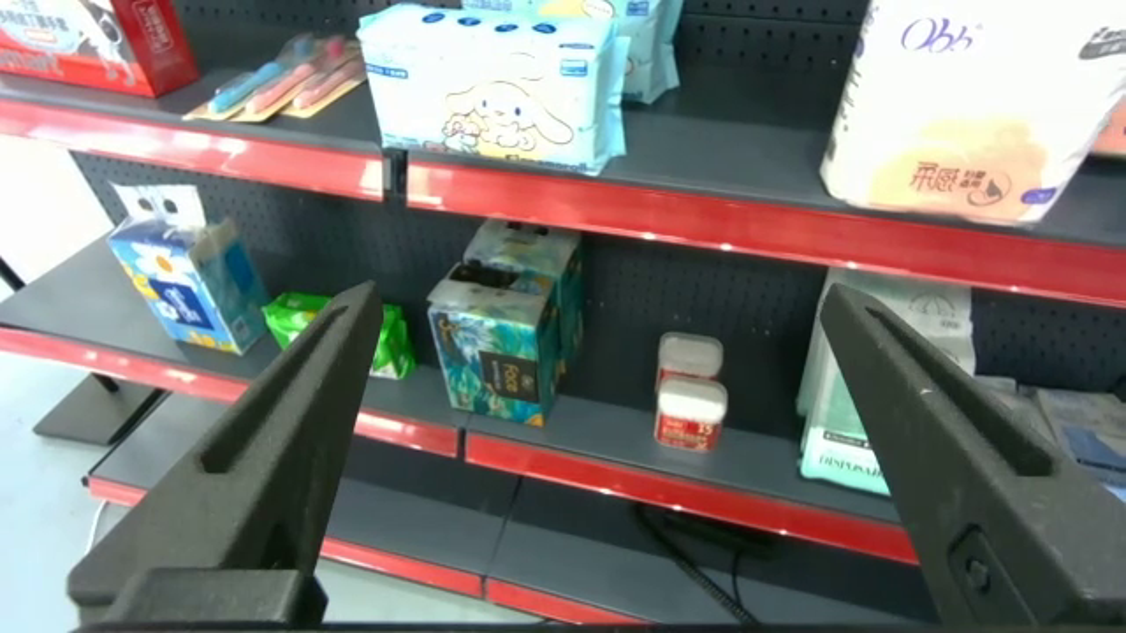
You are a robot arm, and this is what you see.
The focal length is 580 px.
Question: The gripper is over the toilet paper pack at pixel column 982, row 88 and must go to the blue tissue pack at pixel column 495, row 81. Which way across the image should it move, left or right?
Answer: left

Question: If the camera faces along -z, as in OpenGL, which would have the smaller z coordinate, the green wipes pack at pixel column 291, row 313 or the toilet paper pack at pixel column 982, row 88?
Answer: the green wipes pack

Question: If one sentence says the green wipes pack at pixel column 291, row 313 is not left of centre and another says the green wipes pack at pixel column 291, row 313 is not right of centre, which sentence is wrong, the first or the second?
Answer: the first

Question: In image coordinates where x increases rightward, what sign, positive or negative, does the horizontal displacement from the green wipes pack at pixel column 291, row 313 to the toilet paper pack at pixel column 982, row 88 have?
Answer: positive

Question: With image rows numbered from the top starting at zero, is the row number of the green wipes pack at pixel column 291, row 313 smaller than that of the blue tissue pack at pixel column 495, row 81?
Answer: no

